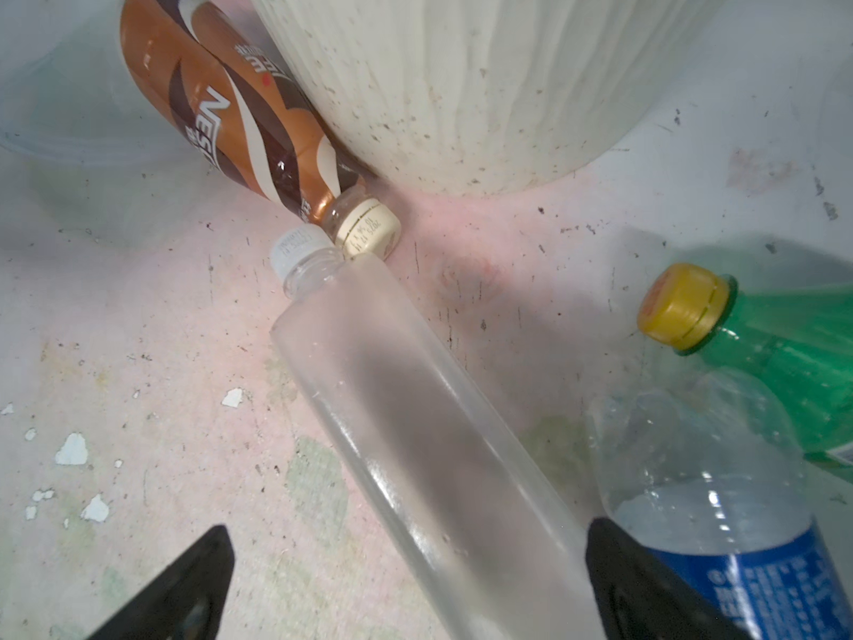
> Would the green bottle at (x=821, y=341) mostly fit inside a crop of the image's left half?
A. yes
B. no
B
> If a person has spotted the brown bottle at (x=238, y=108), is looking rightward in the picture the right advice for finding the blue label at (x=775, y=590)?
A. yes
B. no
A
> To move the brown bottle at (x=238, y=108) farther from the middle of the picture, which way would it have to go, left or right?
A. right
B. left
B
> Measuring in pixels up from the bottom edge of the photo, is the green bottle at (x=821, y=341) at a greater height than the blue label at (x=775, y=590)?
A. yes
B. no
A
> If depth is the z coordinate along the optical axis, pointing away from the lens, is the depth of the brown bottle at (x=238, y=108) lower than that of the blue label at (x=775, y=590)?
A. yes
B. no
B
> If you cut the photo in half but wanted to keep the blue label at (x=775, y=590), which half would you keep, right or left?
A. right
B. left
A
